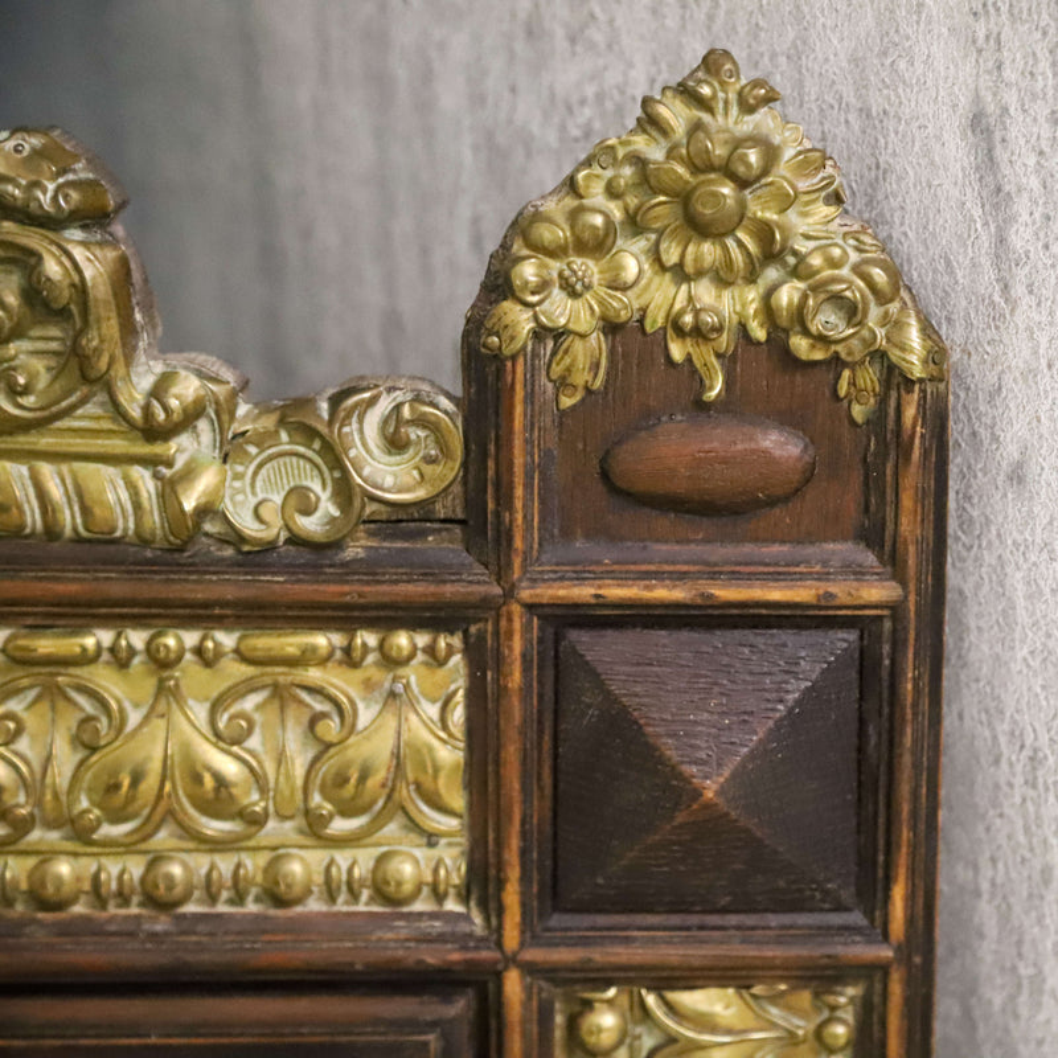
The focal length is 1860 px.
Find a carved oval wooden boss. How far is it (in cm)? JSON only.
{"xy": [710, 463], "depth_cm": 46.0}
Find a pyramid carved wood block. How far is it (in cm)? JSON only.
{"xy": [706, 769], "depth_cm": 46.4}
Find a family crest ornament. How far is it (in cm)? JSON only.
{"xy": [706, 253], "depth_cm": 45.5}
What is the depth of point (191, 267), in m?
0.54
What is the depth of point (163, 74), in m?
0.53
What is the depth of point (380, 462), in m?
0.46
